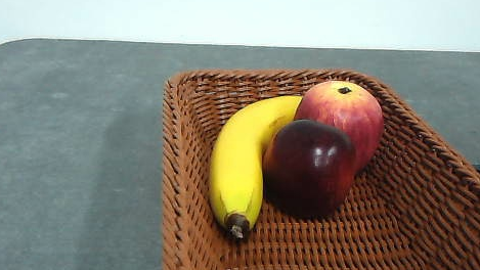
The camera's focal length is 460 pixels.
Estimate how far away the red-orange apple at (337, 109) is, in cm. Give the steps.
Real span ≈ 6.9 cm
Endpoints: (312, 87), (378, 145)
Span in pixels = √((378 − 312)² + (145 − 87)²) = 88 px
Distance from the camera = focal length × real span ÷ span in pixels = 460 × 6.9 ÷ 88 = 36.1 cm
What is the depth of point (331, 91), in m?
0.36
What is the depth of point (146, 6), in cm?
69.1
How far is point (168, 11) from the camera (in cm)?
69.7
